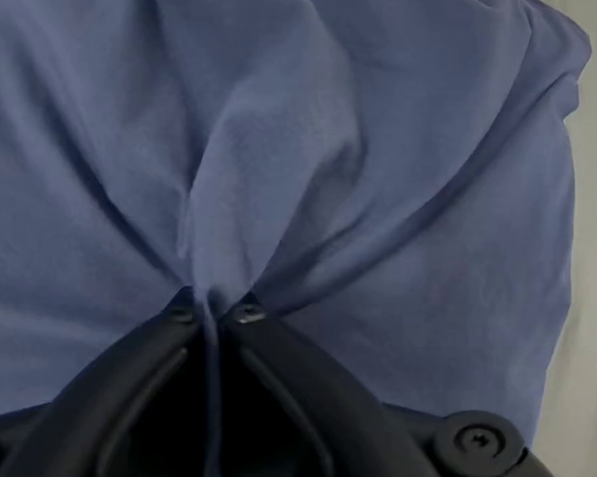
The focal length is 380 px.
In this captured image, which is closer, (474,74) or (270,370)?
(270,370)

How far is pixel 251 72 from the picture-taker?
0.110 m

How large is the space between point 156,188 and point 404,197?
0.263ft

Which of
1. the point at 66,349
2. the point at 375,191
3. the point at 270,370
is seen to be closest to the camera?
the point at 270,370

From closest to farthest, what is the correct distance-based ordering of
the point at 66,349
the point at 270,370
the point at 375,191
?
the point at 270,370
the point at 66,349
the point at 375,191

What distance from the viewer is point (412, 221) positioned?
13.1 cm

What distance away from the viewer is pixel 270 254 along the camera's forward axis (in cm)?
11.0

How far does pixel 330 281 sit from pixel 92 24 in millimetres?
118

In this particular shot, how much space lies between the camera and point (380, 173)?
12.7 cm

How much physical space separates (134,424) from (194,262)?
0.050m

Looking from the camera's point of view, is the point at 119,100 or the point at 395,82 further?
the point at 395,82

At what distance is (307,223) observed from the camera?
0.386 feet

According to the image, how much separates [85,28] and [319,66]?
81mm

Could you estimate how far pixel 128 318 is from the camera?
4.14 inches

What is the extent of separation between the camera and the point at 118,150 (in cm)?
10.1

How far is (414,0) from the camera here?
12.3 cm

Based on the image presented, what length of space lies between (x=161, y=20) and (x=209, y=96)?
0.035m

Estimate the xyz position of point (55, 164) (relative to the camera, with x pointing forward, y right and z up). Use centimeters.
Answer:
(9.8, -7.4, 2.0)

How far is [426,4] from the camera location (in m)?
0.124

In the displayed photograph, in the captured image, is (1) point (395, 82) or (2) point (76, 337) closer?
(2) point (76, 337)

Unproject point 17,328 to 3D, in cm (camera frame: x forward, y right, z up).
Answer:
(9.4, -8.2, -3.3)

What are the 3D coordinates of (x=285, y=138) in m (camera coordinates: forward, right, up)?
(0.108, -0.004, 0.029)

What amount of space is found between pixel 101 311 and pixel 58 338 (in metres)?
0.017
